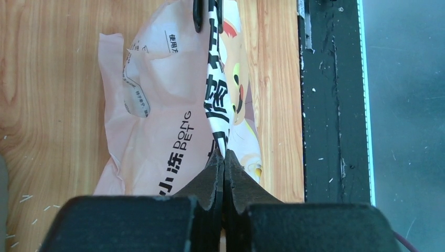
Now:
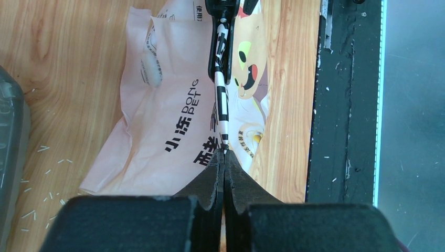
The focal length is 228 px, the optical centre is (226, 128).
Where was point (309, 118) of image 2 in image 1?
[299, 122]
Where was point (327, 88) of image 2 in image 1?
[313, 89]
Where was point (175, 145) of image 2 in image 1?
[169, 188]
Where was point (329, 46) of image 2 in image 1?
[310, 46]
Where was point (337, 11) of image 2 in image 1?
[314, 9]
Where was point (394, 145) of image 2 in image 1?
[384, 136]
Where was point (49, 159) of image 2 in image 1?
[34, 208]
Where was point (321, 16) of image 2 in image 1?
[299, 16]
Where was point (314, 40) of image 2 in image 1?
[294, 42]
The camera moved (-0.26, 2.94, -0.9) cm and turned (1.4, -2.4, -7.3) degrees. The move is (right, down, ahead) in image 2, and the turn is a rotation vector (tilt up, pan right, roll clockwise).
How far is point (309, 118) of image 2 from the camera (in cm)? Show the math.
In image 1: (299, 122)
Lens distortion: small
Without the rotation = (299, 122) rotated by (-1.4, 2.4, 7.3) degrees = (309, 138)
Disparity in y = 138 − 118 = 20 px
Pixels from centre = 138 − 128 = 10 px
Depth = (focal length × move down − pixels from centre × move ahead) ÷ disparity = (228 × 2.94 − 10 × (-0.9)) ÷ 20 = (670.32 − (-9)) ÷ 20 = 679.32 ÷ 20 = 34.0 cm
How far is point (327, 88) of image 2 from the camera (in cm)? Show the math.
In image 1: (313, 89)
Lens distortion: small
Without the rotation = (313, 89) rotated by (-1.4, 2.4, 7.3) degrees = (328, 106)
Disparity in y = 106 − 88 = 18 px
Pixels from centre = 106 − 128 = -22 px
Depth = (focal length × move down − pixels from centre × move ahead) ÷ disparity = (228 × 2.94 − (-22) × (-0.9)) ÷ 18 = (670.32 − 19.8) ÷ 18 = 650.52 ÷ 18 = 36.1 cm
